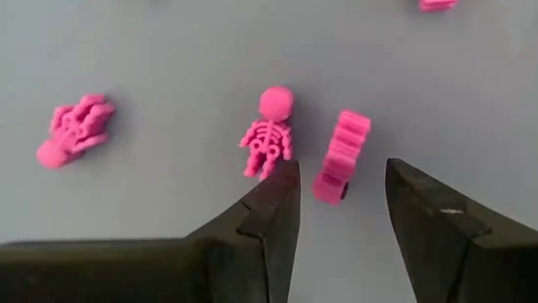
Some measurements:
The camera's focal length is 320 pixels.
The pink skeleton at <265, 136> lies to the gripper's left.
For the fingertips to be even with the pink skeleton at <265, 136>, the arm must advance 1.1 cm.
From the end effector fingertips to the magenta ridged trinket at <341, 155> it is 0.9 cm.
